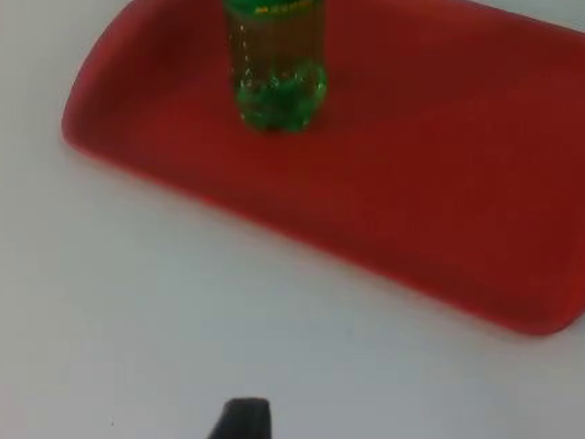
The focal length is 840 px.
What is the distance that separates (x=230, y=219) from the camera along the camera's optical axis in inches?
20.15

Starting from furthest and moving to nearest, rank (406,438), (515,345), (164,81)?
(164,81), (515,345), (406,438)

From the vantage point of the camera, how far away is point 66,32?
637 mm

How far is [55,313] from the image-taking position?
0.471 m

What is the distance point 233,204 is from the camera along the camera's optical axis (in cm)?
51.0

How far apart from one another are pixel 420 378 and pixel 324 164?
0.160 metres

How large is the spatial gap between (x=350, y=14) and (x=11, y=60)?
0.828 ft

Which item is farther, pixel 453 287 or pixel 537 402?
pixel 453 287

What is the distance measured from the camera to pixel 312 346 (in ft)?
1.484

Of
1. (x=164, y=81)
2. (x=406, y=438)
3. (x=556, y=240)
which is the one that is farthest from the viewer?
(x=164, y=81)

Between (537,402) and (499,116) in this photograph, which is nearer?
(537,402)

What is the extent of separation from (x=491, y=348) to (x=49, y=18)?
16.45 inches

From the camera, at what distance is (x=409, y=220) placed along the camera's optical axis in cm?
50.4

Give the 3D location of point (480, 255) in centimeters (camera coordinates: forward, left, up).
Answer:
(48.7, -10.9, -2.1)

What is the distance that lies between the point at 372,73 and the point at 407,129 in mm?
61

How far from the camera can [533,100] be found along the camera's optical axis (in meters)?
0.569

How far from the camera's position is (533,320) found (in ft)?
1.481

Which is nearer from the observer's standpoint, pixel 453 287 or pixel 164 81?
pixel 453 287

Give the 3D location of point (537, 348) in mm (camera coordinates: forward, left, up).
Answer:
(448, -131, -69)

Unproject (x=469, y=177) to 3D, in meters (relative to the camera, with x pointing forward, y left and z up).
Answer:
(0.526, -0.111, 0.027)

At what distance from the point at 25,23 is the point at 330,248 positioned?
1.059 ft

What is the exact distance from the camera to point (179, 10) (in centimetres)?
62.1

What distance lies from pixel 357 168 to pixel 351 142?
24mm
